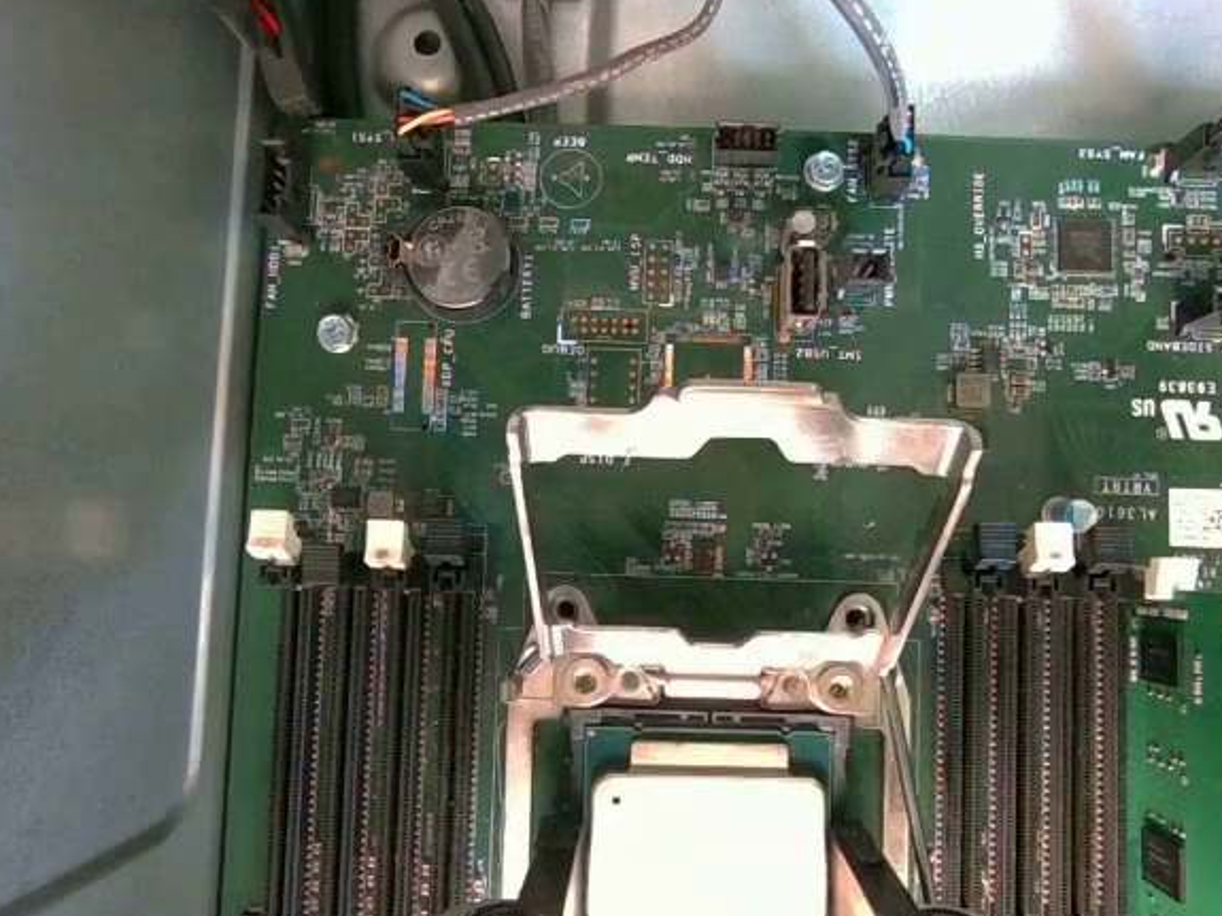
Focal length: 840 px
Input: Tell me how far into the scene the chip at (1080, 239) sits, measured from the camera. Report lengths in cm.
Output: about 16.5 centimetres
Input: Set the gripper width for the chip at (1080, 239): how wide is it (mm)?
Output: about 11 millimetres
